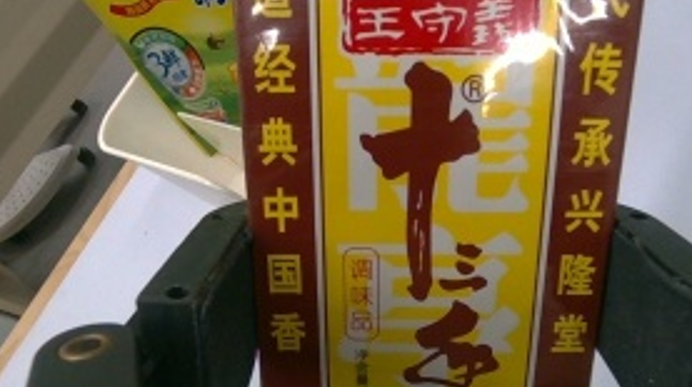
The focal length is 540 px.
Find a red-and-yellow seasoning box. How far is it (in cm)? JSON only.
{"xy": [438, 38], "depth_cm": 7.5}
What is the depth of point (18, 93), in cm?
124.4
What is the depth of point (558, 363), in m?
0.083
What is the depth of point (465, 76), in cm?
7.6
